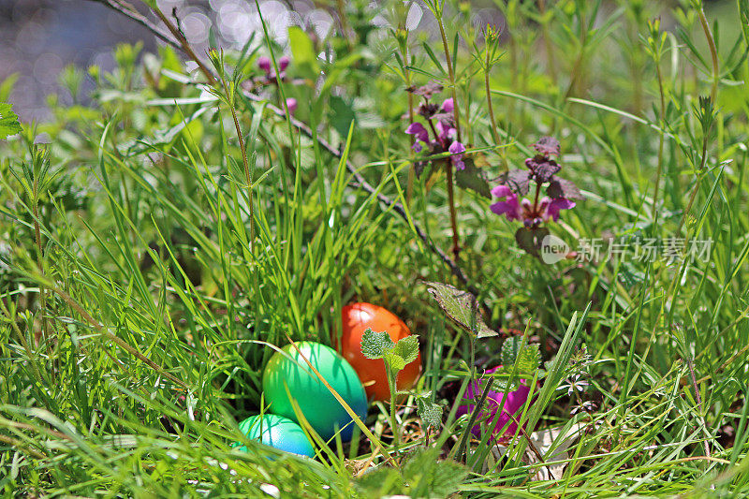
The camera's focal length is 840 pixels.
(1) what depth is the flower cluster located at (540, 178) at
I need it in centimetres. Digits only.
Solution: 40.3
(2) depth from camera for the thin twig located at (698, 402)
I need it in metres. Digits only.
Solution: 0.363
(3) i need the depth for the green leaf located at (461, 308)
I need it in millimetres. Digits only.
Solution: 367
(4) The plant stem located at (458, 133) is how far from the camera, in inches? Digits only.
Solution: 16.1
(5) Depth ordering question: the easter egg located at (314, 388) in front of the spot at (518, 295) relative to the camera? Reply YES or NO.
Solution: YES
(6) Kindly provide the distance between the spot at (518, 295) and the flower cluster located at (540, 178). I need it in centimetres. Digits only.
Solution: 7.2
